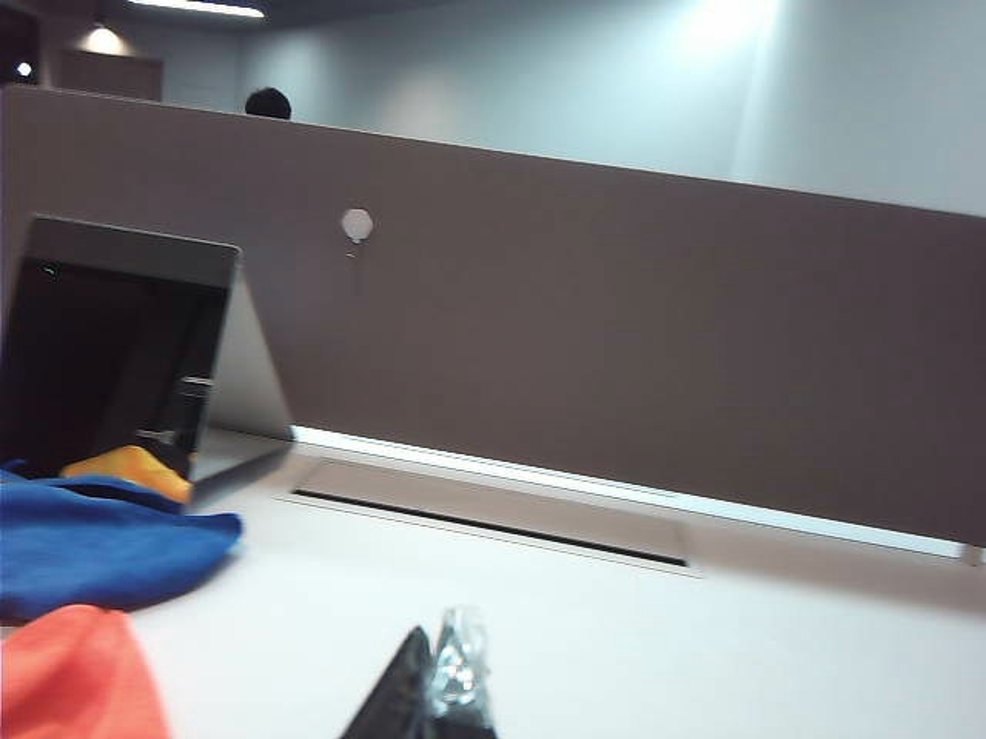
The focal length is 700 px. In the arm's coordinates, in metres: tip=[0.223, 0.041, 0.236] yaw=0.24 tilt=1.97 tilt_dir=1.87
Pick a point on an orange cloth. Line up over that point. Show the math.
Orange cloth: pixel (77, 678)
Spot straight below the gripper: below the image
Gap right in the image ~ -0.184 m
Gap up in the image ~ 0.231 m
Image right, in the arm's axes = (cos(yaw), sin(yaw)) = (cos(0.24), sin(0.24)) = (0.971, 0.238)
Image up, in the arm's axes = (-sin(yaw), cos(yaw)) = (-0.238, 0.971)
Move = gap right * image right + gap up * image up = -0.184 * (0.971, 0.238) + 0.231 * (-0.238, 0.971) = (-0.234, 0.181) m
Goal = tip + move = (0.223, 0.041) + (-0.234, 0.181) = (-0.011, 0.222) m
Distance to move = sqrt((-0.234)**2 + 0.181**2) = 0.296 m
Lined up before moving (within 0.02 m)? 0.296 >= 0.02, so no
